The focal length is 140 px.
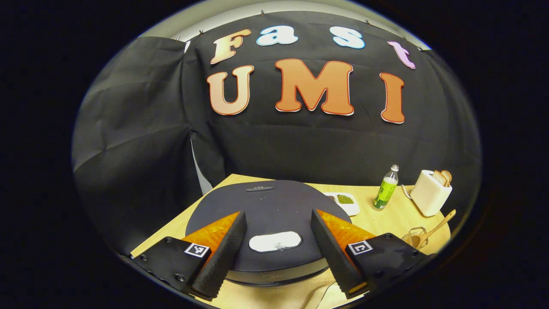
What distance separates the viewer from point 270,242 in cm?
11.5

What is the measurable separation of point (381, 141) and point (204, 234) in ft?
2.402

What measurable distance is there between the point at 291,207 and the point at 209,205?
123 mm

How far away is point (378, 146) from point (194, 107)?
1138mm

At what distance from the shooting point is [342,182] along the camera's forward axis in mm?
645

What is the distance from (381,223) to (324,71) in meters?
0.719

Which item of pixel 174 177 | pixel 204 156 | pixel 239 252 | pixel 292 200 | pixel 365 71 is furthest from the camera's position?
pixel 204 156

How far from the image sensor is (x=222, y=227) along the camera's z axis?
106 mm

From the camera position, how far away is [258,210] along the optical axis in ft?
0.578

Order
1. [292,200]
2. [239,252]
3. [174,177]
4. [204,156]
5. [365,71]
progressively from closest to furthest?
[239,252], [292,200], [365,71], [174,177], [204,156]

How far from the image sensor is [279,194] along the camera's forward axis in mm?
218

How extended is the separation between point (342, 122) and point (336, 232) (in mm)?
568

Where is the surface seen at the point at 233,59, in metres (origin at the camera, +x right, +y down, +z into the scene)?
(-0.227, -0.596, 0.544)

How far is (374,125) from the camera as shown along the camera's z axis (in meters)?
0.505

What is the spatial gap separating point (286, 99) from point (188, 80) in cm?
74.2

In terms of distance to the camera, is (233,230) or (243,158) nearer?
(233,230)

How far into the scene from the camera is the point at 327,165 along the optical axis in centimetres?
63.5

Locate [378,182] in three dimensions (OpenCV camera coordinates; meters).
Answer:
(0.562, 0.162, 0.583)

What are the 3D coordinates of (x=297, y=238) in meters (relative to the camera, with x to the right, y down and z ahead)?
(0.023, 0.098, 0.119)

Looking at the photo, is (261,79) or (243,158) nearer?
(261,79)

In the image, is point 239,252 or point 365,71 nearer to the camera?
point 239,252

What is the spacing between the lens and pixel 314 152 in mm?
627

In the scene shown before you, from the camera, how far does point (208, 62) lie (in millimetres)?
578
